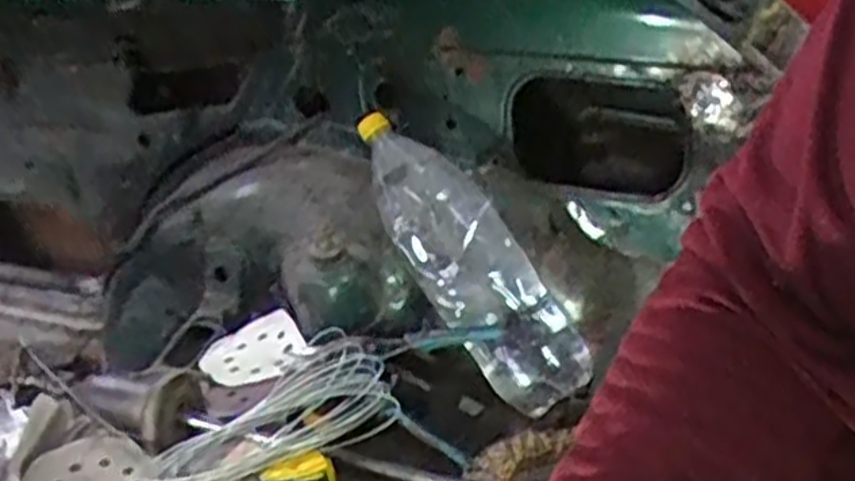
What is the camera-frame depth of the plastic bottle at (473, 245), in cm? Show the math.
Opposite edges: (368, 113), (561, 401)
Physical size across the line of sight ≈ 34.2 cm
Size in pixels = √((561 − 368)² + (401 − 113)²) = 347 px
Focal length ≈ 910 px
Depth = focal length × physical size / size in pixels = 910 × 34.2 / 347 = 89.7 cm
